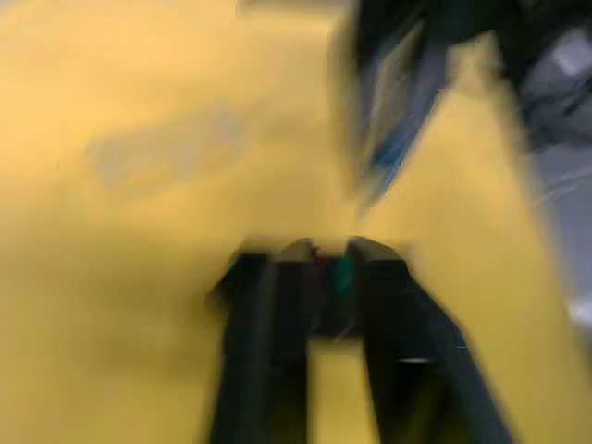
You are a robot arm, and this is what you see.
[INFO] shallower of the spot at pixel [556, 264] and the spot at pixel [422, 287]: the spot at pixel [422, 287]
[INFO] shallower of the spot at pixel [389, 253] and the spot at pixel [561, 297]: the spot at pixel [389, 253]
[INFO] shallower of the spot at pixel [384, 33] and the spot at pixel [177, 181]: the spot at pixel [384, 33]
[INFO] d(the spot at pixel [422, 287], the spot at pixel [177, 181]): 203mm
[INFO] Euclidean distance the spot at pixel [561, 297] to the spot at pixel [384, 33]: 203mm
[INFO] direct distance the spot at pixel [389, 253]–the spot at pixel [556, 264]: 208mm
